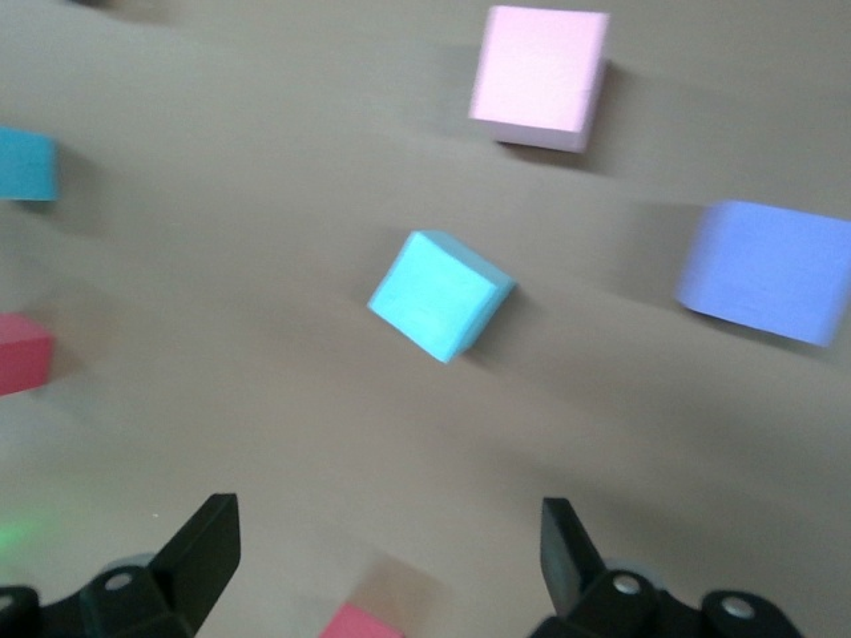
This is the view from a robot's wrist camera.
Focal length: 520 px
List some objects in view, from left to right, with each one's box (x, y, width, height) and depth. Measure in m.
pink cube: [0, 314, 53, 81]; 0.511 m
blue cube: [0, 128, 57, 73]; 0.487 m
blue cube: [368, 230, 147, 133]; 0.317 m
pink cube: [469, 5, 140, 147]; 0.280 m
blue cube: [678, 201, 173, 146]; 0.255 m

